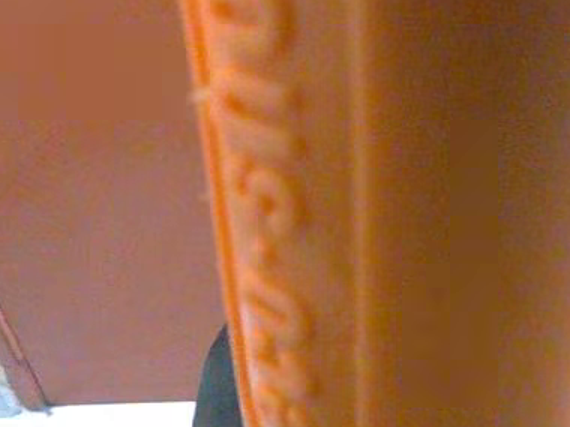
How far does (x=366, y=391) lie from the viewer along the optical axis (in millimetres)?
63

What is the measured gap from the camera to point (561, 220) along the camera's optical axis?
0.169 ft

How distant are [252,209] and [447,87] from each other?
0.023 m

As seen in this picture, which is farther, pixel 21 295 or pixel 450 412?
pixel 21 295

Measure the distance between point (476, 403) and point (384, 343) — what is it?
0.036 feet

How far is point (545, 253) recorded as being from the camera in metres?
0.053

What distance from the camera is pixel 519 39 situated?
0.046 metres

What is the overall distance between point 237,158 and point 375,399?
0.093ft

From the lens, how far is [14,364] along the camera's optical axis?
3.399 ft

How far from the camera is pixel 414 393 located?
6.1 centimetres

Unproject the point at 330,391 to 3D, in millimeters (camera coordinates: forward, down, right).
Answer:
(65, 19, 5)

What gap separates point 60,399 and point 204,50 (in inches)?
46.39

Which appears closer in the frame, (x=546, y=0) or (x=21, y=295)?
(x=546, y=0)

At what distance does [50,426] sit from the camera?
0.969 metres

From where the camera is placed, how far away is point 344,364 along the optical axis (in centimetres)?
6.3

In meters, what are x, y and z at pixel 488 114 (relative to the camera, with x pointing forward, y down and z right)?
(0.049, -0.008, 0.016)

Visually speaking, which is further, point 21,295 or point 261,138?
point 21,295

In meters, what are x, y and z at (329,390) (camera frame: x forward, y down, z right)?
(0.065, 0.019, 0.005)

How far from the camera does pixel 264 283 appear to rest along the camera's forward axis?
0.214 ft

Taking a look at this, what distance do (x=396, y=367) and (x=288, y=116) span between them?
0.027 metres
